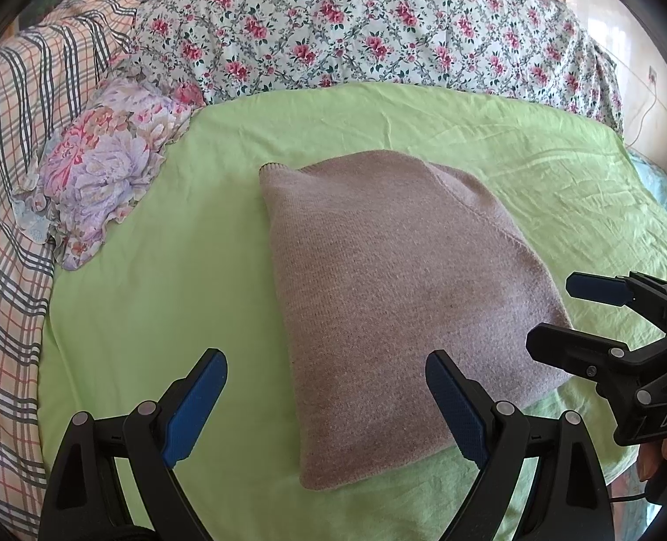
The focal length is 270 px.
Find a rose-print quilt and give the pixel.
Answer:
[375,40]

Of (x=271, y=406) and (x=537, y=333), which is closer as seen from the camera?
(x=537, y=333)

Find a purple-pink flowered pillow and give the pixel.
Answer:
(98, 176)

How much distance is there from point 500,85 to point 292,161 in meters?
0.529

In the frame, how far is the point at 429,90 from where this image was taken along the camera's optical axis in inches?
16.92

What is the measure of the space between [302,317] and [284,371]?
0.057 meters

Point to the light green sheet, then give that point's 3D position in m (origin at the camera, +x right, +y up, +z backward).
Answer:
(155,289), at (-0.189, -0.019, -0.243)

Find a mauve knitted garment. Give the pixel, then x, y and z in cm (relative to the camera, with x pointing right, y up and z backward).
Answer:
(387,298), at (3.3, -1.7, -16.3)

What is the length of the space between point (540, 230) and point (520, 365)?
0.711 ft

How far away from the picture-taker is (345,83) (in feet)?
1.492

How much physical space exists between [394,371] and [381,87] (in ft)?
1.680

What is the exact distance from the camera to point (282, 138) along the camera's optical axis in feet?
1.287

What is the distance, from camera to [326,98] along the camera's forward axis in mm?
434

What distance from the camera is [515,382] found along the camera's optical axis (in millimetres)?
142

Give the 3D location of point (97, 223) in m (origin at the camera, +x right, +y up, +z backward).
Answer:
(-0.375, 0.078, -0.304)

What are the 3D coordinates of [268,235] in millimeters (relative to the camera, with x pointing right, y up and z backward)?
(-69, 37, -281)

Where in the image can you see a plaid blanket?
(12,167)

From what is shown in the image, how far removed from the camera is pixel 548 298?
0.174m

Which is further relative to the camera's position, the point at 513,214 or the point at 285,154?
the point at 285,154

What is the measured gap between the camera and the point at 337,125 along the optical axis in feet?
1.314

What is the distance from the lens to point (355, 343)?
0.148 m

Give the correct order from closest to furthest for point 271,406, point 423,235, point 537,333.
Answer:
point 537,333, point 271,406, point 423,235
